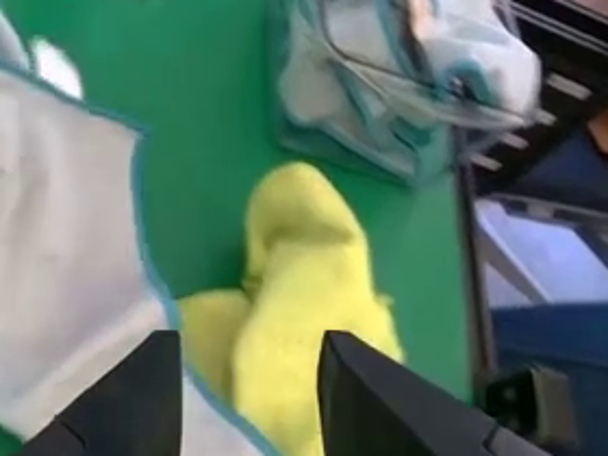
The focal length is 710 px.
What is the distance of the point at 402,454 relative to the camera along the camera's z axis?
0.242ft

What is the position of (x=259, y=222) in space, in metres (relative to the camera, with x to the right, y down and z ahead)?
(-0.027, -0.003, 0.411)

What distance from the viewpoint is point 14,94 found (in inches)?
12.09

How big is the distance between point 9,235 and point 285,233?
154 millimetres

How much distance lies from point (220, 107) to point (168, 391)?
433mm

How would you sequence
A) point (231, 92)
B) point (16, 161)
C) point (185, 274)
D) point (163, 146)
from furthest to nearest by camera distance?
point (231, 92), point (163, 146), point (185, 274), point (16, 161)

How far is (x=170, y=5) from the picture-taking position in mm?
532

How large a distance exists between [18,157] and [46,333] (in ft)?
0.28

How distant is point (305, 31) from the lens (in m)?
0.48

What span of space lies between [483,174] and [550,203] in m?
0.32

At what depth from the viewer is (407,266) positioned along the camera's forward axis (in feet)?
1.66

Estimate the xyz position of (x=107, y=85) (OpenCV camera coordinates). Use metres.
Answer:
(-0.132, -0.096, 0.461)

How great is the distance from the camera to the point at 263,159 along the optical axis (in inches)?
19.45

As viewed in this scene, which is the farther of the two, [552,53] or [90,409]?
[552,53]

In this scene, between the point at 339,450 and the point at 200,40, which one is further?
the point at 200,40

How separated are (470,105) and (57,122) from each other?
0.25 m

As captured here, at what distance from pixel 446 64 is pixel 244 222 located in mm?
154

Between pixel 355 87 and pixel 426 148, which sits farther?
pixel 426 148

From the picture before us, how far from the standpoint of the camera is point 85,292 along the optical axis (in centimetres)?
33.3

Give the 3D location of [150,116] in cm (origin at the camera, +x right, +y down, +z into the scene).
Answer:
(-10.3, -7.5, 46.5)

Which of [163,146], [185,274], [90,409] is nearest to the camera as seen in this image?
[90,409]

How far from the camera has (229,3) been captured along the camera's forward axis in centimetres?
56.5

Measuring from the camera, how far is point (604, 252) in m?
1.30
